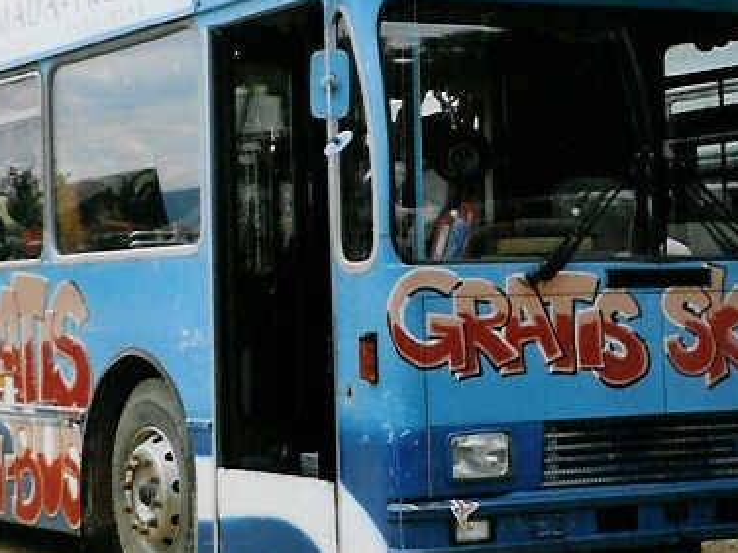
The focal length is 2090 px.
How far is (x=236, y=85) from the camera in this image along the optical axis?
29.9 feet

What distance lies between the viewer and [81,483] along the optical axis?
1023cm

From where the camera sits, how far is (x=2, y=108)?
11.4m

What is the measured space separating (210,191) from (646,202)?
1944 mm

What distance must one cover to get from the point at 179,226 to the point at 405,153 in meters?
1.85

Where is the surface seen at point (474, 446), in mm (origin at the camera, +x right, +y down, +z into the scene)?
(388, 627, 7793)

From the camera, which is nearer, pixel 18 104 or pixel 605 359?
pixel 605 359

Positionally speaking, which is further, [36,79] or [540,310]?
[36,79]

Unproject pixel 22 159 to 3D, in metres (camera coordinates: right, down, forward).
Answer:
(-1.84, -0.62, 11.08)

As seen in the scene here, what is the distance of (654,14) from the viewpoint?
848 cm

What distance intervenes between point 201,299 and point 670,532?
2338 millimetres

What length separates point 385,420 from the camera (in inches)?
305

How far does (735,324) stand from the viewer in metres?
8.38

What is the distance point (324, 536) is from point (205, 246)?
1.58 meters

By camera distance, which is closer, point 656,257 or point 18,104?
point 656,257

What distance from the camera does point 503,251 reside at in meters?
7.94

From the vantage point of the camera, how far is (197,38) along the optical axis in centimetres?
930

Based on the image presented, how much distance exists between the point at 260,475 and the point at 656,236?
6.29 ft

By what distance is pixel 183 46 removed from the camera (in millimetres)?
9438

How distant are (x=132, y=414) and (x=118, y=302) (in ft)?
1.74

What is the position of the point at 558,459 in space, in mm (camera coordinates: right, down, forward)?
(715, 692, 7968)
